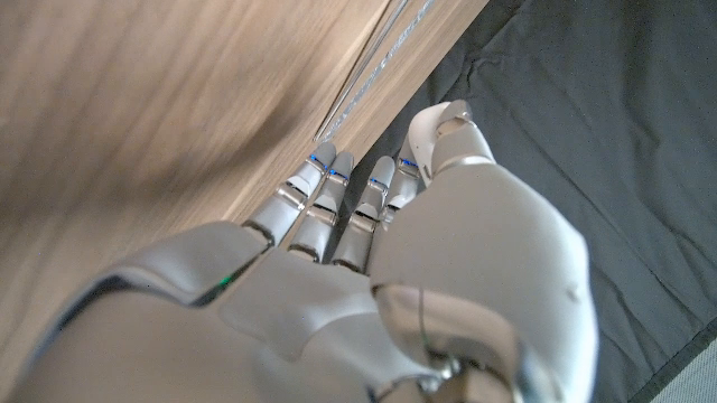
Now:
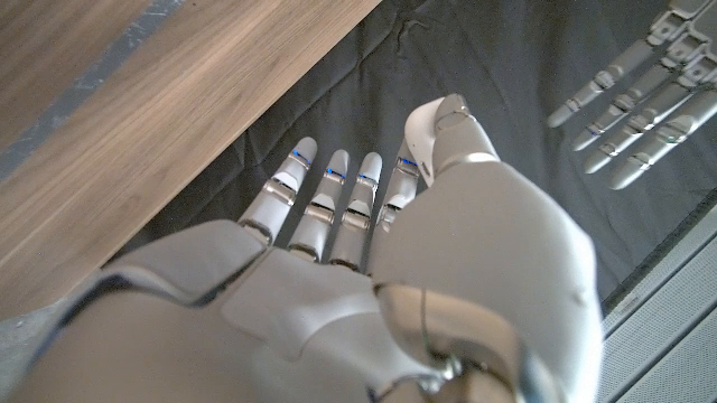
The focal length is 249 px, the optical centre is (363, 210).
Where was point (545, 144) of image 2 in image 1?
[636, 152]
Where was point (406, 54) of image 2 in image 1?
[477, 93]
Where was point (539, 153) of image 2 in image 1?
[630, 165]
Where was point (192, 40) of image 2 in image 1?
hidden
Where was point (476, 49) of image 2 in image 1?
[550, 72]
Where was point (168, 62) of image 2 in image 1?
hidden
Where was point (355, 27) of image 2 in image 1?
[426, 80]
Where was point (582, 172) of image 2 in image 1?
[684, 178]
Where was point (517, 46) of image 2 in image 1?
[595, 59]
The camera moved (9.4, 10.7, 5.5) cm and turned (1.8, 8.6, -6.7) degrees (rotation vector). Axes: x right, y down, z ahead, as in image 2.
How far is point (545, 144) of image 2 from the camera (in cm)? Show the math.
In image 1: (636, 152)
Lens distortion: small
With the camera's turn undone = (636, 152) rotated by (-1.8, -8.6, 6.7) degrees = (568, 193)
Parallax in y = 193 - 144 = 49 px
Pixels from centre = 193 - 210 = -17 px
Depth = (focal length × move down - pixels from centre × move ahead) / parallax = (249 × 10.7 - (-17) × 5.5) / 49 = (2664.3 - (-93.5)) / 49 = 2757.8 / 49 = 56.3 cm
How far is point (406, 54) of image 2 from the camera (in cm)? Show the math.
In image 1: (477, 93)
Lens distortion: small, but non-square pixels can throw off triangulation
Depth by eye ≈ 50.5 cm
